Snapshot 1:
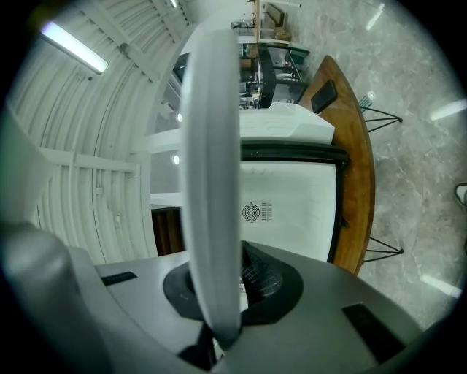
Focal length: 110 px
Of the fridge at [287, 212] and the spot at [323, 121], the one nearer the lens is the spot at [323, 121].
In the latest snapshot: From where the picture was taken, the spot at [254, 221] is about 495 mm away.
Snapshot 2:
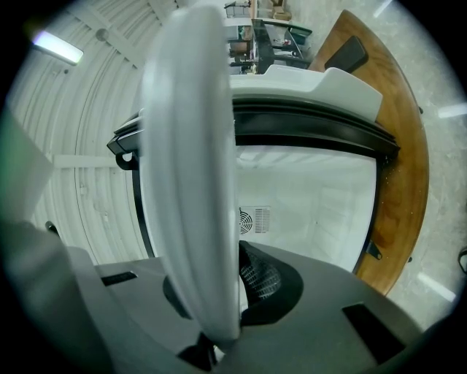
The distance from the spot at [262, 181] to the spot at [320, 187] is 187 mm.
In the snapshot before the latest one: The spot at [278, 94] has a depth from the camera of 1213 mm.
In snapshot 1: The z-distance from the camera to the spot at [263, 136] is 263 mm.
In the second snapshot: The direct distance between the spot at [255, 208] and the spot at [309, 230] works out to 211 mm.
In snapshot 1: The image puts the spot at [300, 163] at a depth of 279 mm.
